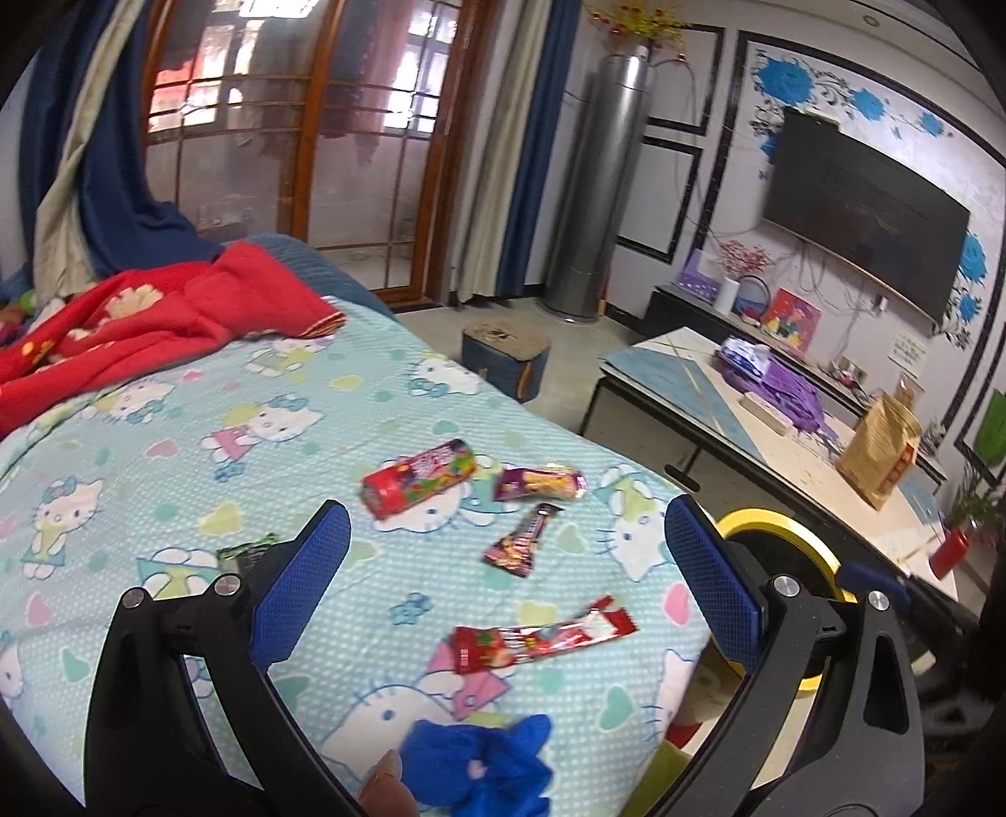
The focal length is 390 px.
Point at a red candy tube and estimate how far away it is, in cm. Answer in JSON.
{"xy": [419, 478], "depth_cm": 28.6}
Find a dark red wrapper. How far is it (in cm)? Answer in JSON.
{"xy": [522, 547], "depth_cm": 26.6}
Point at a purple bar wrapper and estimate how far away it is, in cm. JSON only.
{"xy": [538, 484], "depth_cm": 31.4}
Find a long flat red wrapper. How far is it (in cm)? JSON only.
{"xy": [541, 638], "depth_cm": 19.4}
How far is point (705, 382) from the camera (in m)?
0.99
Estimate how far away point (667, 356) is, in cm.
107.9
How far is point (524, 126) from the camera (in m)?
1.68
